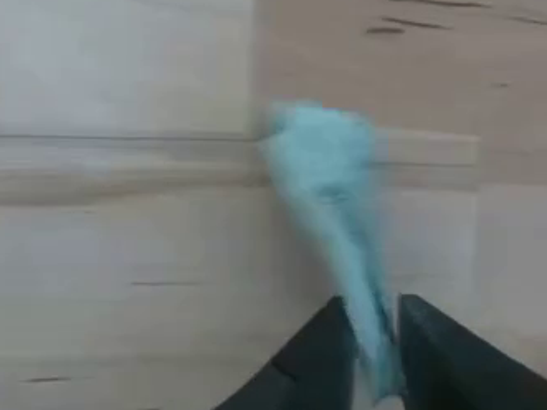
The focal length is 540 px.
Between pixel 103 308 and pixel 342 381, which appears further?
pixel 103 308

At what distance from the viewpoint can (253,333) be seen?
112 millimetres

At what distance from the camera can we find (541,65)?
0.120 metres

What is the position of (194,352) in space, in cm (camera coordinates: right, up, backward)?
(-1.6, -3.0, -11.1)

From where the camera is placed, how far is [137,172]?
0.109 metres

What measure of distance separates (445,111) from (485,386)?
0.227 ft

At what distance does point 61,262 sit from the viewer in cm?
10.7

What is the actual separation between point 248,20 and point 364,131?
3.3 cm

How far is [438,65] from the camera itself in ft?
0.382

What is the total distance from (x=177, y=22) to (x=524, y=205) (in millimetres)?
86

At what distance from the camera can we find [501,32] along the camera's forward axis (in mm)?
118

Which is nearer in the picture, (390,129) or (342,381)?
(342,381)

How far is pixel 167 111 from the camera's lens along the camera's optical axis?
11.0 cm

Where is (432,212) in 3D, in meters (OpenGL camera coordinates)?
(0.036, -0.002, -0.117)

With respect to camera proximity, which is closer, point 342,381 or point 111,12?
point 342,381

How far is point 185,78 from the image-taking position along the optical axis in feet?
0.361

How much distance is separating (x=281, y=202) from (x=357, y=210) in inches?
0.61
